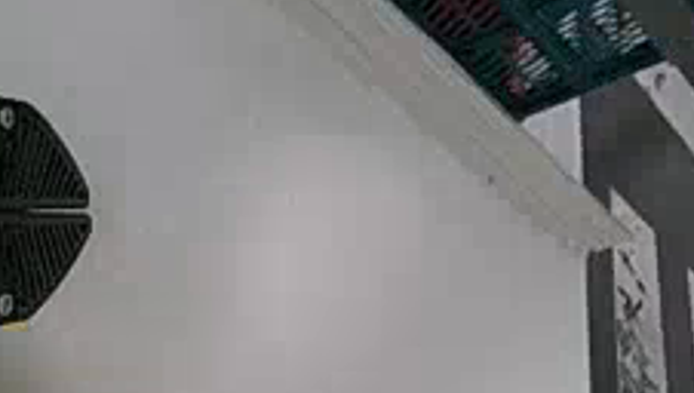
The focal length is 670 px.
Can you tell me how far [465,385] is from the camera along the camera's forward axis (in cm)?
41.2

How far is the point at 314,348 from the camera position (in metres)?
0.330

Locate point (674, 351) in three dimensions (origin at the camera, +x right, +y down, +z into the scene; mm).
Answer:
(1298, 621, 2749)

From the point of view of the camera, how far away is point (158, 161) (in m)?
0.293

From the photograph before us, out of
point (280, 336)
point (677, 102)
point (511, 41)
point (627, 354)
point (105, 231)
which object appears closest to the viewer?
point (105, 231)

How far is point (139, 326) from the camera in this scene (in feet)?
0.866

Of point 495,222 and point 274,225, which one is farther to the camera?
point 495,222

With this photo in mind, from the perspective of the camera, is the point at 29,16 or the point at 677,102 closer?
the point at 29,16

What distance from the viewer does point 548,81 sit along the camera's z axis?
1.691 feet

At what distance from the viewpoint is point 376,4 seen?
39.1 centimetres

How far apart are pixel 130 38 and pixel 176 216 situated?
8.6 centimetres

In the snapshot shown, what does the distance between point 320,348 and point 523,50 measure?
0.902ft

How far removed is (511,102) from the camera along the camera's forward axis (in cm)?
52.8

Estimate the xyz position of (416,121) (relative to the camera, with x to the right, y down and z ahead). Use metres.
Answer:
(0.045, -0.050, 0.452)

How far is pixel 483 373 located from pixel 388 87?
7.57 inches

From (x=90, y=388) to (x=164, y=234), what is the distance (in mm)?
72

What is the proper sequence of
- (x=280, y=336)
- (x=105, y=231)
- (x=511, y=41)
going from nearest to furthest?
(x=105, y=231)
(x=280, y=336)
(x=511, y=41)

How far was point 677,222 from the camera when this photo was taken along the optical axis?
3210 mm

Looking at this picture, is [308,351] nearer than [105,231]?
No

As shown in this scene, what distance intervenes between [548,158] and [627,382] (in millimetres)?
2148

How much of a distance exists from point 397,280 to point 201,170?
14.2cm

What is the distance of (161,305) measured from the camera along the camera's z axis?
10.79 inches

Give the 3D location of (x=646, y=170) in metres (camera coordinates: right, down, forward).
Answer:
(1.342, -0.117, 3.115)
